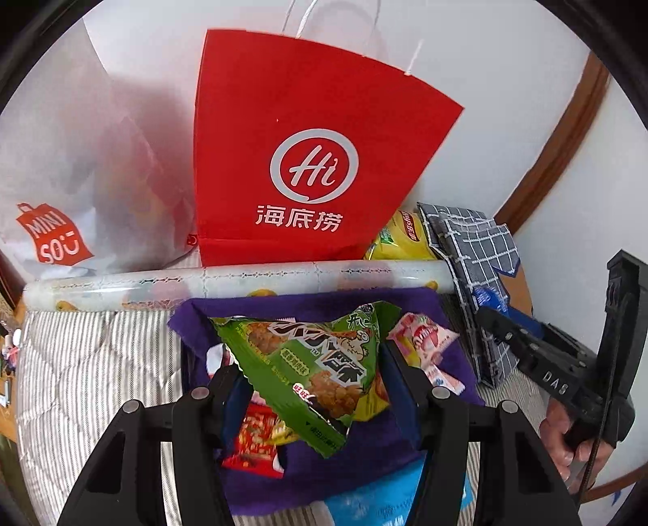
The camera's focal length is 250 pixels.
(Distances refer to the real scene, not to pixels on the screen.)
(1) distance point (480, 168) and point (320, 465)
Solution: 56.7 cm
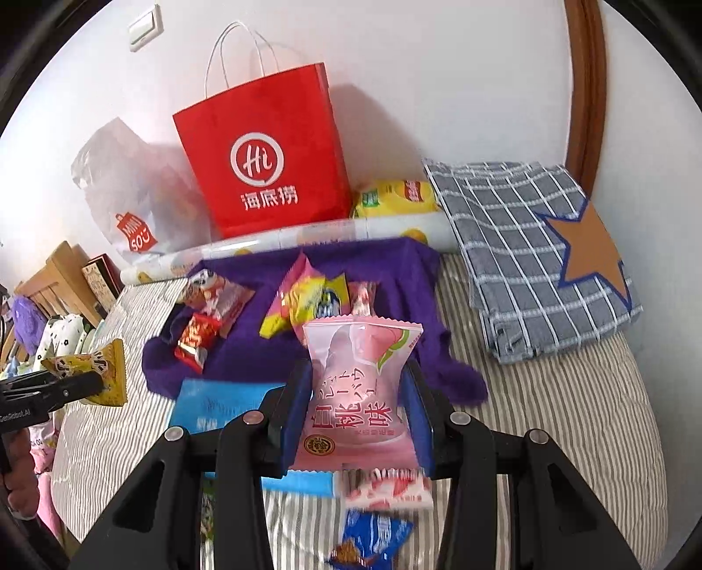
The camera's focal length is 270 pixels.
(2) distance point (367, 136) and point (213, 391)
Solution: 43.5 cm
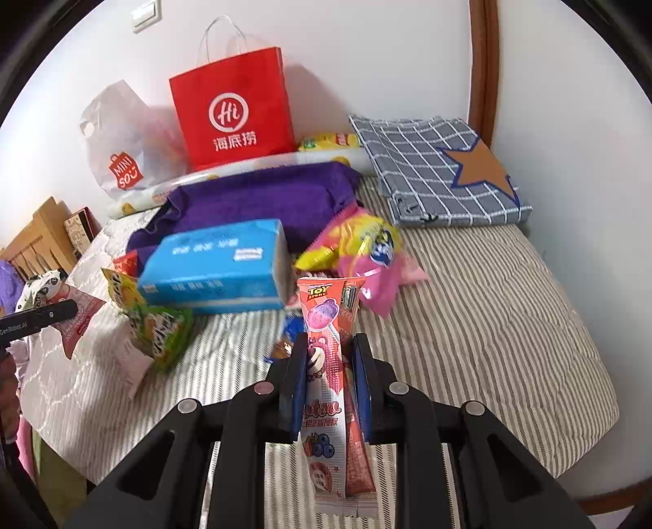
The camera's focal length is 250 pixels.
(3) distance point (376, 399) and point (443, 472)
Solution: 3.3 cm
